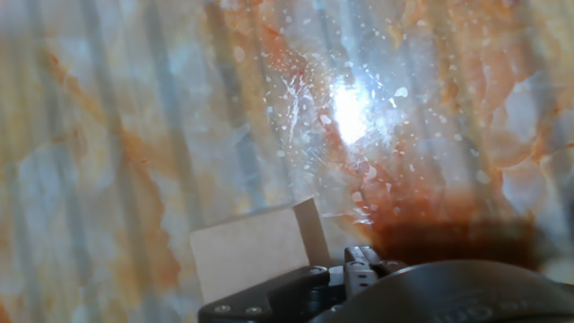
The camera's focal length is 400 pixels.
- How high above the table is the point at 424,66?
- 0.0 in.
